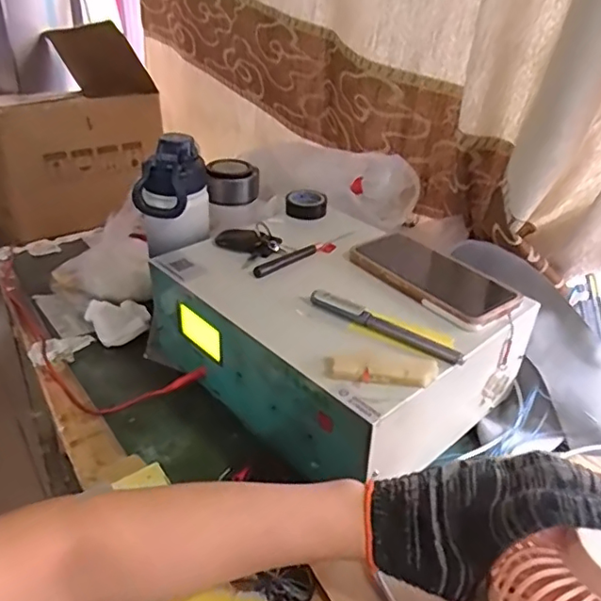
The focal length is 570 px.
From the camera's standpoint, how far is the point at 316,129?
46.79 inches

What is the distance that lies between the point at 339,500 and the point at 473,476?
0.091 meters

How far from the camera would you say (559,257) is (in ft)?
2.444

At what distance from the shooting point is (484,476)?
37.4 cm

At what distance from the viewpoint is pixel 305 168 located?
78.0 cm

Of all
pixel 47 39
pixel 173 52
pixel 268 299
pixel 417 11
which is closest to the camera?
pixel 268 299

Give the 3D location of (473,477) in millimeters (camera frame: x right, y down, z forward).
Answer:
(114, 117, 377)

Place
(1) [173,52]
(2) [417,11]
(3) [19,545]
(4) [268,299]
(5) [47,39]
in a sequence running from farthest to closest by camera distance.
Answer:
(5) [47,39] > (1) [173,52] > (2) [417,11] > (4) [268,299] > (3) [19,545]

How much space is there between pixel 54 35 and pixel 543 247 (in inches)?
64.24

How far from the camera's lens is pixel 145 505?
0.358 m

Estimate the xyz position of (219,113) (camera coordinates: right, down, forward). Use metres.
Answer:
(-0.214, -0.491, 1.499)

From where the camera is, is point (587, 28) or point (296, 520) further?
point (587, 28)

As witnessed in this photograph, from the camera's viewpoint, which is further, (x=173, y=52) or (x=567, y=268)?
(x=173, y=52)

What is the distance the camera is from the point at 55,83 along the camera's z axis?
1881 millimetres

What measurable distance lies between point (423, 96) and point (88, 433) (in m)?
0.709

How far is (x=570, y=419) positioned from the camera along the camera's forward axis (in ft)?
1.843

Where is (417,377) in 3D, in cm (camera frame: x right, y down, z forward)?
(9.2, 6.0, 44.8)

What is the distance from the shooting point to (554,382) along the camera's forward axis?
0.587m

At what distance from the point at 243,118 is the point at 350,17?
19.46 inches

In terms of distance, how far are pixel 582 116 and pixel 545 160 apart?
0.056 meters

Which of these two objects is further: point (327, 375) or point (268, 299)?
point (268, 299)

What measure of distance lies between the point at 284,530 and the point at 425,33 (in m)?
0.791

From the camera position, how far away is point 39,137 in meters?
1.358
